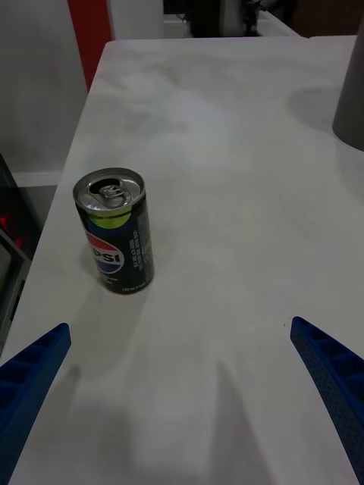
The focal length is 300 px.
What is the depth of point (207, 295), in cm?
27.1
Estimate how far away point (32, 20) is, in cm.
86.7
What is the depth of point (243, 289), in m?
0.28
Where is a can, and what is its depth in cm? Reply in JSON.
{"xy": [116, 231], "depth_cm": 21.1}
